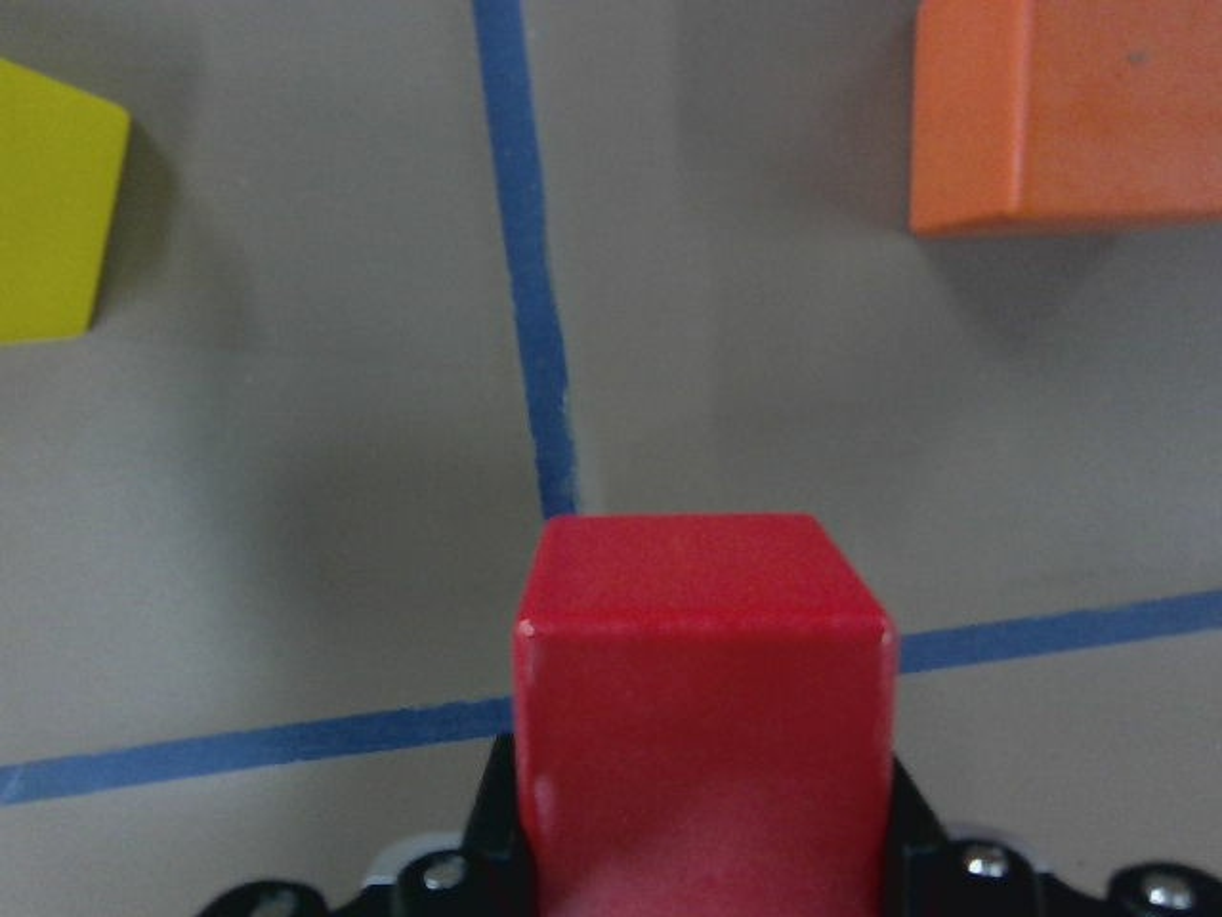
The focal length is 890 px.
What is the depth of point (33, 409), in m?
0.195
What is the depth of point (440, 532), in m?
0.202
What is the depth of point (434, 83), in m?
0.185
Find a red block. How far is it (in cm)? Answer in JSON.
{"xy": [707, 658], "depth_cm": 11.6}
